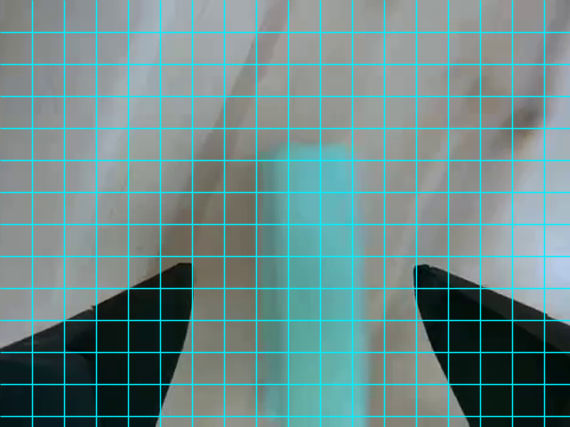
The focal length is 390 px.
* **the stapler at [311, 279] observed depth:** 16.7 cm.
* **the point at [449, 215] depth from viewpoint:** 18.5 cm.
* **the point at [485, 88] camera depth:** 18.3 cm.
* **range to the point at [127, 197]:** 16.2 cm.
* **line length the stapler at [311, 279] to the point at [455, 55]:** 12.3 cm.
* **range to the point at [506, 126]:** 18.6 cm.
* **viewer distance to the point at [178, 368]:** 17.1 cm.
